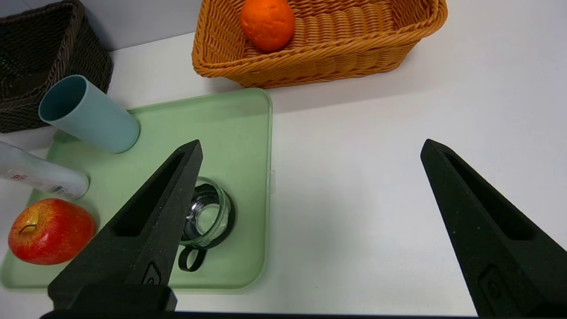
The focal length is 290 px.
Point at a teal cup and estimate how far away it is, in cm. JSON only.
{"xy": [79, 110], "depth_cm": 34.7}
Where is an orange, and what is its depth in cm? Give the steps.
Pixel: (266, 14)
Endpoints: (241, 25), (294, 25)
Size in the image = 294 − 241 = 53 px
Physical size ≈ 7.2 cm
Distance = focal length × physical size ÷ size in the image = 290 × 7.2 ÷ 53 = 39.4 cm
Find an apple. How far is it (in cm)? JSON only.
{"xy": [52, 231], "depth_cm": 33.0}
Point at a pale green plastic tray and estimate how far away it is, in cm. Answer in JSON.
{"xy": [225, 118], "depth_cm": 41.4}
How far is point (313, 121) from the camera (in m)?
0.39
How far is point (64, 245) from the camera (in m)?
0.34
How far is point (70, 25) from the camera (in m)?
0.43
